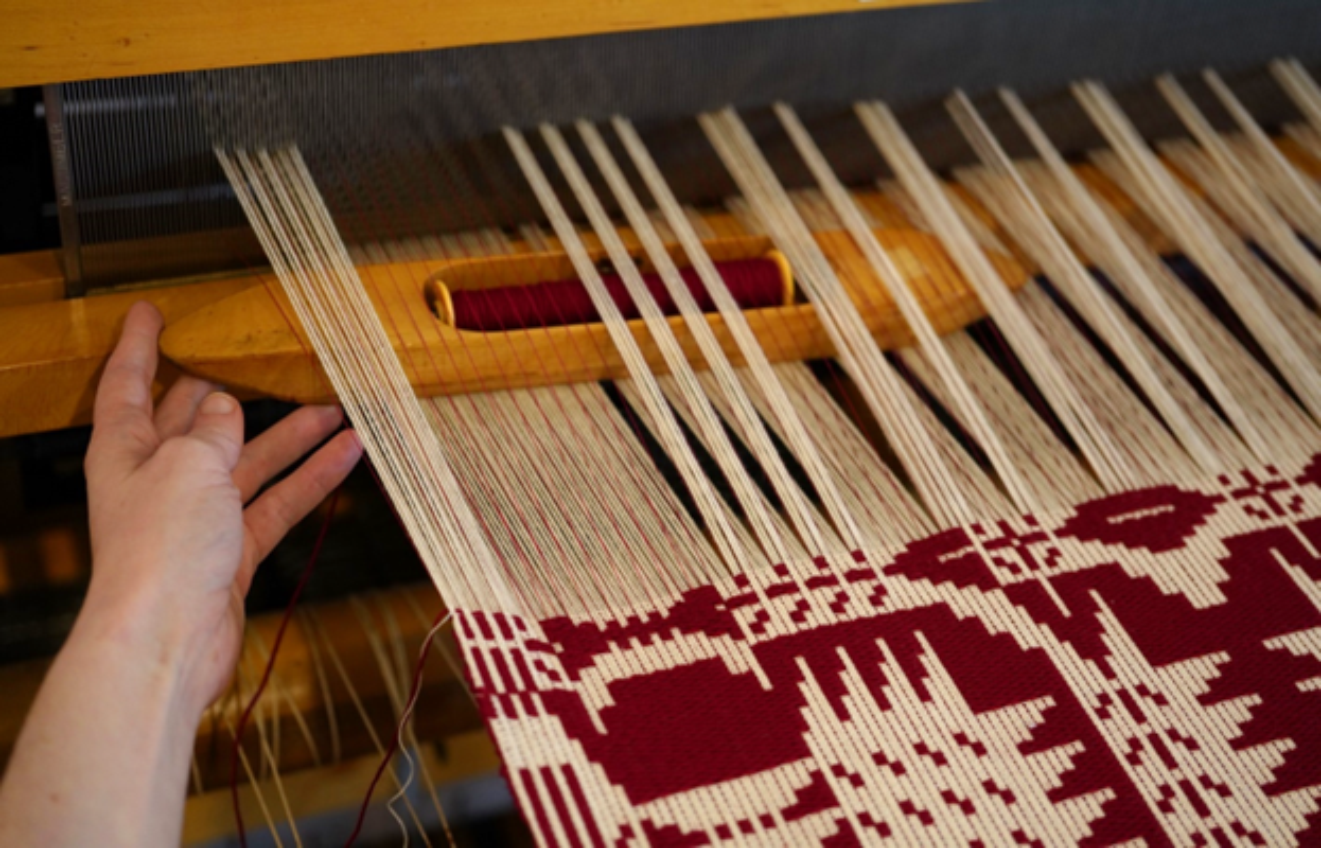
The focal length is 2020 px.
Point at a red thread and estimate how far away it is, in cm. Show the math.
Pixel: (582, 310)
Edges: (454, 314), (781, 280)
Apparent size = √((781 - 454)² + (314 - 280)²) = 329 px
Actual size ≈ 10.5 cm
Depth = focal length × actual size / apparent size = 2020 × 10.5 / 329 = 64.5 cm
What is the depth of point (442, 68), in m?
0.648
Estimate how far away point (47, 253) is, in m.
0.663
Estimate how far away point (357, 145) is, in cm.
66.7
